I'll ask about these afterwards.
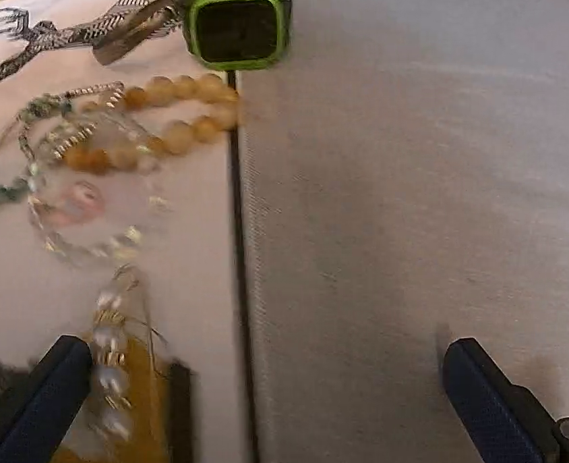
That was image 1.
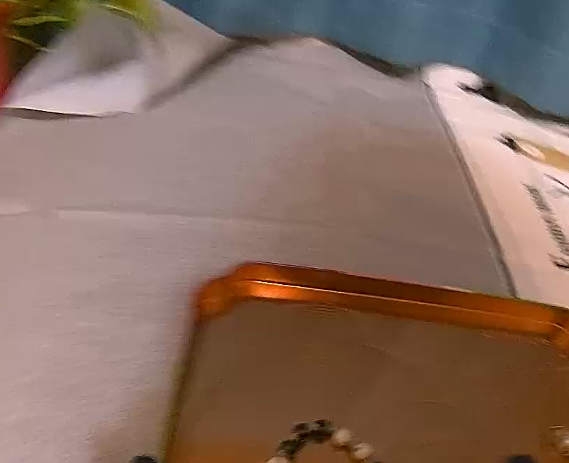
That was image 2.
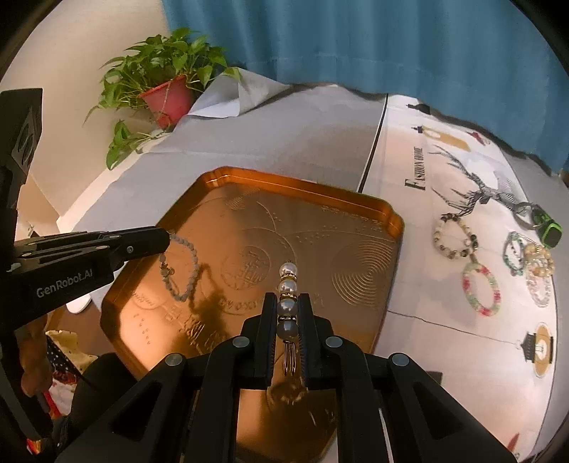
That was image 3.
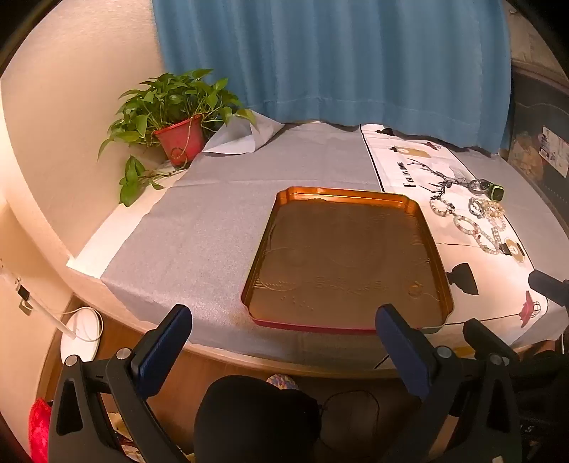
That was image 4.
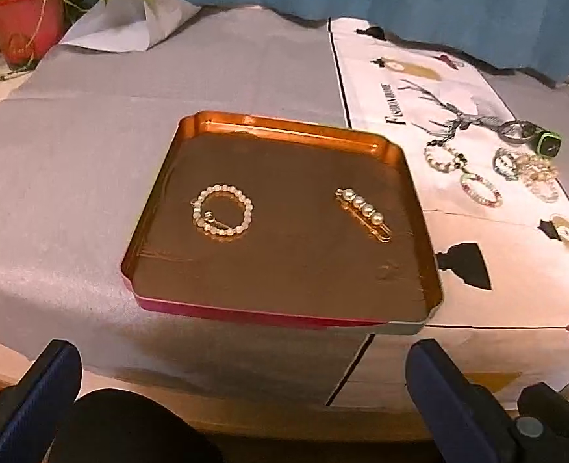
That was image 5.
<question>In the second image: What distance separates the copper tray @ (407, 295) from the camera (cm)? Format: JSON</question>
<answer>{"estimate_cm": 24.2}</answer>
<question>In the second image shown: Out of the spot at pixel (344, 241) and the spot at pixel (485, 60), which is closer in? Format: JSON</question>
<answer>{"estimate": "spot at pixel (344, 241)"}</answer>
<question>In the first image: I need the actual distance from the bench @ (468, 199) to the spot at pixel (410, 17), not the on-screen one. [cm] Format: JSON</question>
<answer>{"estimate_cm": 16.1}</answer>
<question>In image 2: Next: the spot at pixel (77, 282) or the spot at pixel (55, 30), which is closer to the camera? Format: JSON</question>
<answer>{"estimate": "spot at pixel (77, 282)"}</answer>
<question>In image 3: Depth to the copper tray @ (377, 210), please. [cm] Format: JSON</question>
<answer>{"estimate_cm": 21.1}</answer>
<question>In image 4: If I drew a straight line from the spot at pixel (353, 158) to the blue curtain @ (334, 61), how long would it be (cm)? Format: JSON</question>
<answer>{"estimate_cm": 35.3}</answer>
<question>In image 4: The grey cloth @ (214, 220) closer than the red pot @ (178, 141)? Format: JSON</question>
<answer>{"estimate": true}</answer>
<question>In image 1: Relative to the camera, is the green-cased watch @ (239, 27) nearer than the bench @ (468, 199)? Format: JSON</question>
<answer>{"estimate": false}</answer>
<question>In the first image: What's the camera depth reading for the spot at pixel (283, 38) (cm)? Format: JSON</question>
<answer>{"estimate_cm": 19.0}</answer>
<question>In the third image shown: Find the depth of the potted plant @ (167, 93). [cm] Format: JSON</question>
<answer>{"estimate_cm": 39.3}</answer>
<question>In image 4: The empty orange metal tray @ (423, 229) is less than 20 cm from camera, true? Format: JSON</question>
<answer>{"estimate": false}</answer>
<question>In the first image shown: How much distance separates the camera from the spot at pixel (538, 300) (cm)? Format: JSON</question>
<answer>{"estimate_cm": 12.6}</answer>
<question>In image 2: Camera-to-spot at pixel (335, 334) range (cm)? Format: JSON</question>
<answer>{"estimate_cm": 22.9}</answer>
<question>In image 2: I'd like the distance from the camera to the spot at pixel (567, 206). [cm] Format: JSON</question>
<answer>{"estimate_cm": 37.1}</answer>
